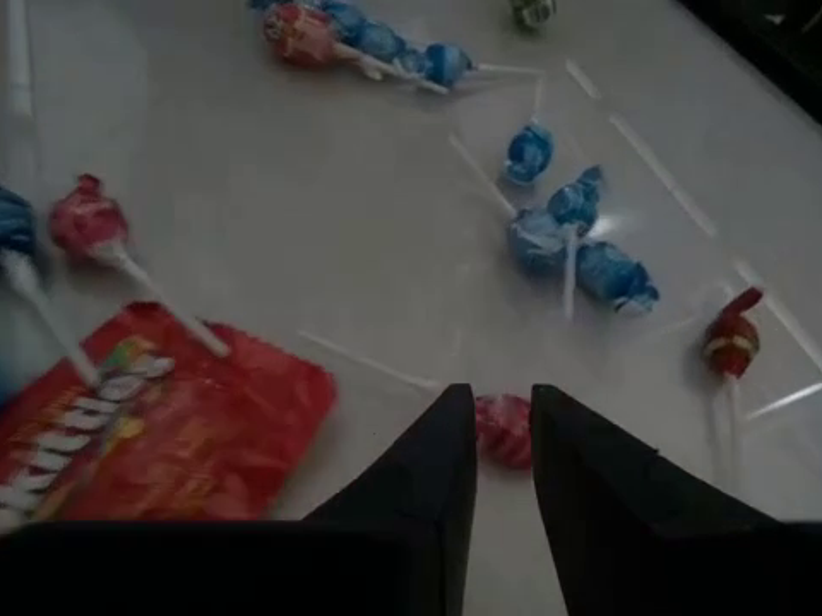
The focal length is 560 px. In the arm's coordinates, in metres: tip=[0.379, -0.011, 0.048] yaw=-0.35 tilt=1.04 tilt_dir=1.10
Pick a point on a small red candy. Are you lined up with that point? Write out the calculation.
Small red candy: at (502, 426)
Going straight down, the gripper lands at: (449, 505)
Gap right in the image ≈ 0.012 m
Gap up in the image ≈ 0.018 m
Image right, in the arm's axes = (cos(yaw), sin(yaw)) = (cos(-0.35), sin(-0.35)) = (0.939, -0.343)
Image up, in the arm's axes = (-sin(yaw), cos(yaw)) = (0.343, 0.939)
Move = gap right × image right + gap up × image up = 0.012 × (0.939, -0.343) + 0.018 × (0.343, 0.939) = (0.017, 0.013) m
Goal = tip + move = (0.379, -0.011) + (0.017, 0.013) = (0.396, 0.002) m
Distance to move = √(0.017² + 0.013²) = 0.021 m
Lined up (within 0.02 m)? 0.021 ≥ 0.02, so no
